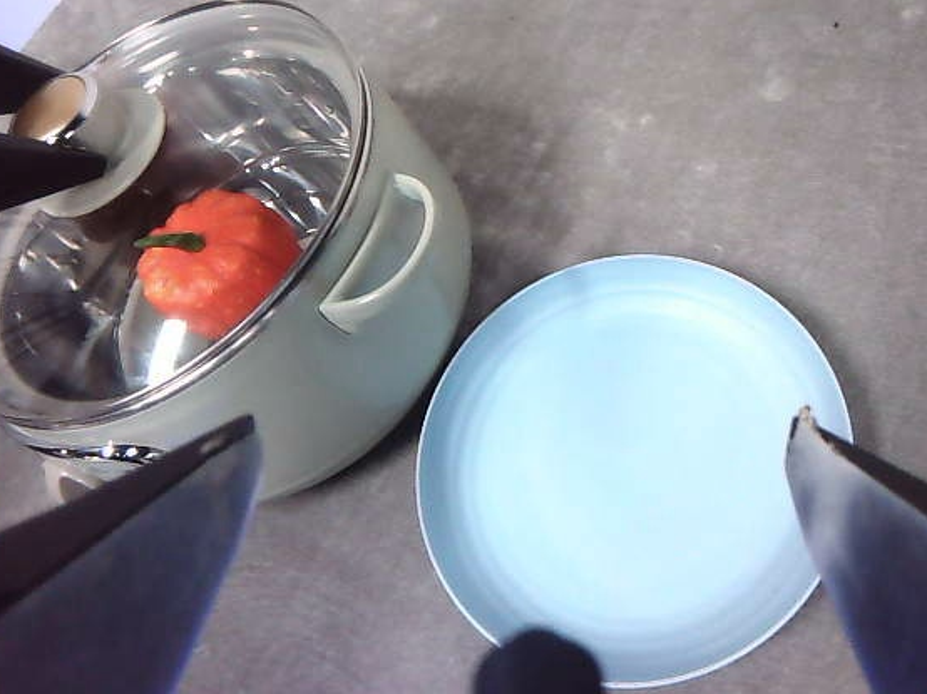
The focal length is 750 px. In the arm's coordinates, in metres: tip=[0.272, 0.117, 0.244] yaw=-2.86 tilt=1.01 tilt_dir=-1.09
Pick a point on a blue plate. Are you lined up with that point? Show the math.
Blue plate: pixel (604, 502)
Spot straight below the gripper: (678, 654)
Gap right in the image ≈ -0.028 m
Gap up in the image ≈ 0.066 m
Image right, in the arm's axes = (cos(yaw), sin(yaw)) = (cos(-2.86), sin(-2.86)) = (-0.961, -0.278)
Image up, in the arm's axes = (-sin(yaw), cos(yaw)) = (0.278, -0.961)
Move = gap right × image right + gap up × image up = -0.028 × (-0.961, -0.278) + 0.066 × (0.278, -0.961) = (0.045, -0.056) m
Target = tip + move = (0.272, 0.117) + (0.045, -0.056) = (0.317, 0.061) m
Distance to move = √(0.045² + (-0.056)²) = 0.072 m
Lined up (within 0.02 m)? 0.072 ≥ 0.02, so no
